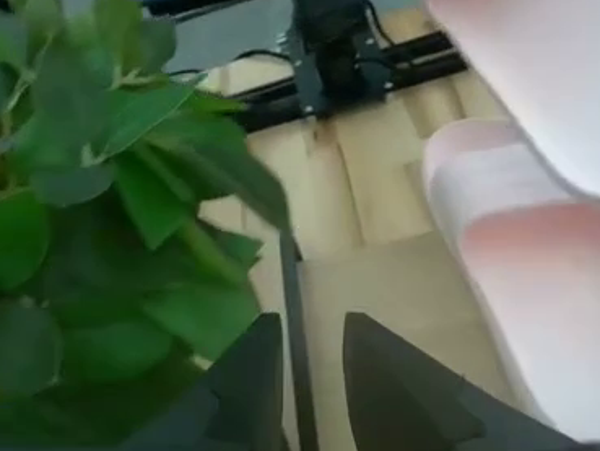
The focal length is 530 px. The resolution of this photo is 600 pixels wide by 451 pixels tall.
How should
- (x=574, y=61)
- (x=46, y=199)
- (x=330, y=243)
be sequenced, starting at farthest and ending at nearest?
(x=330, y=243)
(x=574, y=61)
(x=46, y=199)

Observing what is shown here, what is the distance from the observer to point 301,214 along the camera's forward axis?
634 millimetres

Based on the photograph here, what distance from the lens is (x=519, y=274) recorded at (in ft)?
1.064

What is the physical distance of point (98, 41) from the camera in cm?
16.0

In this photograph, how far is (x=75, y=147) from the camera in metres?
0.138

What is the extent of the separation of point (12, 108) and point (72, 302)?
66 millimetres

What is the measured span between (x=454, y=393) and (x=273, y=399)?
0.027 meters

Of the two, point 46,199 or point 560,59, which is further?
point 560,59

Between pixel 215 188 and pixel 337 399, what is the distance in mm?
210

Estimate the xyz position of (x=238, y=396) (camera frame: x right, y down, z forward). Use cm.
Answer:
(-0.8, 2.2, 6.9)

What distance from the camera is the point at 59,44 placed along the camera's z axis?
0.151 metres

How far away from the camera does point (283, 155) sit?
0.706m

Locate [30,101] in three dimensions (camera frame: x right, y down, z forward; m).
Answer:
(-0.081, -0.037, 0.154)

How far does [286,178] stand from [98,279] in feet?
1.827

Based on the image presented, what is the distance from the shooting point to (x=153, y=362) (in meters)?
0.137

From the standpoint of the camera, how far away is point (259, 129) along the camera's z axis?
750 mm

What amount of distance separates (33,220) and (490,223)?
27.2cm

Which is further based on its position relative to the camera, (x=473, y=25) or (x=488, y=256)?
(x=488, y=256)

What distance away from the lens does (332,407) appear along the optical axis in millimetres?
324

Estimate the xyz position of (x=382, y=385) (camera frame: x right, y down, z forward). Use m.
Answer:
(0.013, 0.025, 0.084)

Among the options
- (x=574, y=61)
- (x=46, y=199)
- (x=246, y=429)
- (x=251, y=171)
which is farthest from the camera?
(x=574, y=61)

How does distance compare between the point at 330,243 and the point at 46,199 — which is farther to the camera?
the point at 330,243

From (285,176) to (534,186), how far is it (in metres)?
0.392
